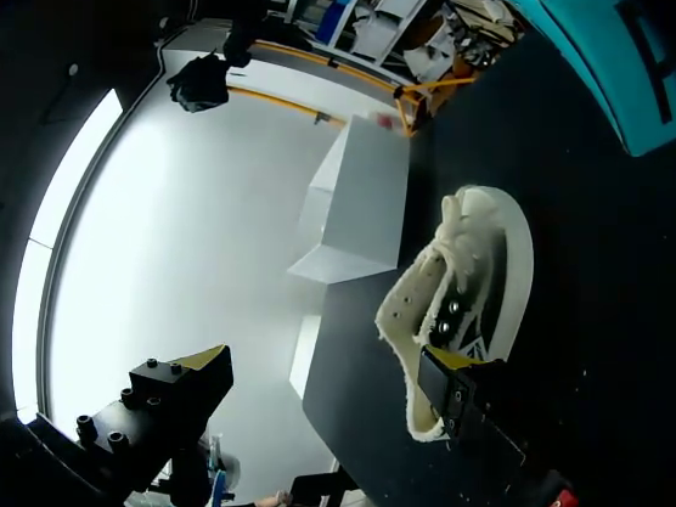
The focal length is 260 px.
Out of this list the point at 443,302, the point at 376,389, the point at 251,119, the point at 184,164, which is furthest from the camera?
the point at 251,119

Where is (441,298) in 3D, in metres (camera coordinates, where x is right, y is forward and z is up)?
(0.076, 0.175, -0.032)

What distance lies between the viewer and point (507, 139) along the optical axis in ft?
0.809

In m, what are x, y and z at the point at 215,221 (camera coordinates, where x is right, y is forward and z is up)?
(-0.776, 1.501, 0.206)

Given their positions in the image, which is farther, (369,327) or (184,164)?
(184,164)

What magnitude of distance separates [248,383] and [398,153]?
1.526 metres

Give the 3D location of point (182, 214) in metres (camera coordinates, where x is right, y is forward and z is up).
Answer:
(-1.000, 1.438, 0.260)

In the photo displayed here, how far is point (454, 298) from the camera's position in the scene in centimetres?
18.0

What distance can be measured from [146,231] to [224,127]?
937 mm

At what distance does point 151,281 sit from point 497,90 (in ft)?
5.876

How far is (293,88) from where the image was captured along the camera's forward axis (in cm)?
176.3

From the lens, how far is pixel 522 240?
0.186 meters

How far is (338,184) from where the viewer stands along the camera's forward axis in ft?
1.401

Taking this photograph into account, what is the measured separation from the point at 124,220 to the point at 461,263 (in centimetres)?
190.5

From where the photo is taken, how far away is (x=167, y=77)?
1536 mm

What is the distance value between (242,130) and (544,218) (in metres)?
1.922

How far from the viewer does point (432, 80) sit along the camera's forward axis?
1862mm

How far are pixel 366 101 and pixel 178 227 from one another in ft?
5.847

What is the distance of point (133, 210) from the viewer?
4.330ft

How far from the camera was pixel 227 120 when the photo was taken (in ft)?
5.333

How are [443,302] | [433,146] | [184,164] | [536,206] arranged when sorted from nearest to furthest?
[443,302] → [536,206] → [433,146] → [184,164]

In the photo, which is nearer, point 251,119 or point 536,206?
point 536,206

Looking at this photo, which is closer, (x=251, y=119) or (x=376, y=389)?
(x=376, y=389)
